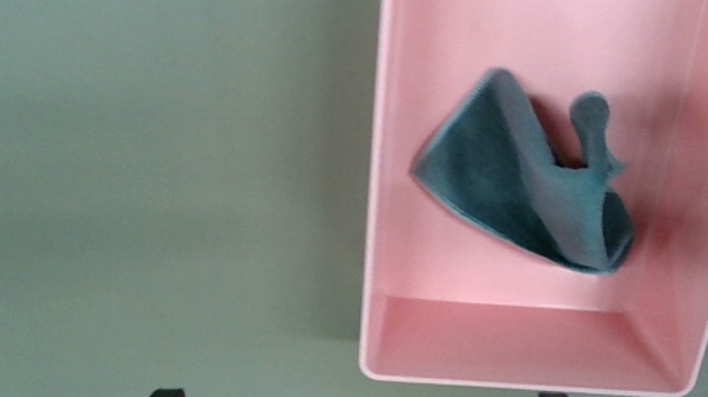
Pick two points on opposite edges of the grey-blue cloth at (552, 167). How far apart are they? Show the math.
Real size ≈ 15.2 cm
Endpoints: (450, 119), (620, 199)
Size in pixels = √((620 - 450)² + (199 - 119)²) = 188 px
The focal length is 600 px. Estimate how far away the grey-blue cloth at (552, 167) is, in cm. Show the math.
Depth = focal length · real size / size in pixels = 600 · 15.2 / 188 = 48.5 cm
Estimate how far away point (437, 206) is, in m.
0.487
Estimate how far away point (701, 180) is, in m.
0.427
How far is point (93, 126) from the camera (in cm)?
46.4
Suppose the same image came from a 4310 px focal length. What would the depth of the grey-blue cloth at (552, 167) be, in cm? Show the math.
Depth = focal length · real size / size in pixels = 4310 · 15.2 / 188 = 348.5 cm
